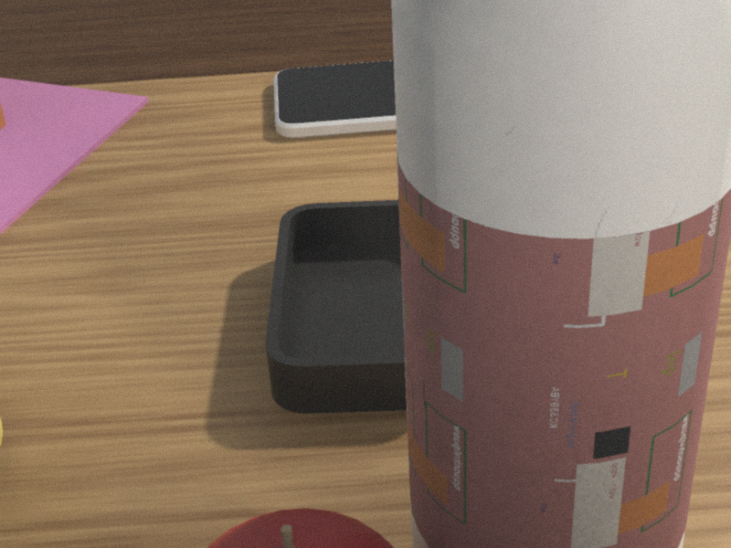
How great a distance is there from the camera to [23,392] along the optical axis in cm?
43.7

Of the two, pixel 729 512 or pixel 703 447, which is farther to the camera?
pixel 703 447

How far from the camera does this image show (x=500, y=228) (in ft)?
0.777

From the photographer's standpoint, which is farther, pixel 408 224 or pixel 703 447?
pixel 703 447

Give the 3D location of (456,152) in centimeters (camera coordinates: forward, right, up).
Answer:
(23.4, 1.8, 2.4)

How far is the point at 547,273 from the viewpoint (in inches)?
9.39

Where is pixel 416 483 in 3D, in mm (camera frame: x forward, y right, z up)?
(308, 13, -55)

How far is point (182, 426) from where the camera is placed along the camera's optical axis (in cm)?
41.7

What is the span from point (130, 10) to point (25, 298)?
2.501m

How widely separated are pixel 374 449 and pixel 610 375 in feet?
0.530

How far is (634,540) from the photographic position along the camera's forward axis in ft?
0.943

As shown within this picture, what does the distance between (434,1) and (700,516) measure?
0.215 metres

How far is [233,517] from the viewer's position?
380 millimetres

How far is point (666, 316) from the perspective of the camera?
249 millimetres

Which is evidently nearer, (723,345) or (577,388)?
(577,388)

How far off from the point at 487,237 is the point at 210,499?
0.185m

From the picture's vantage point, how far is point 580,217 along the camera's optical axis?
0.230 meters
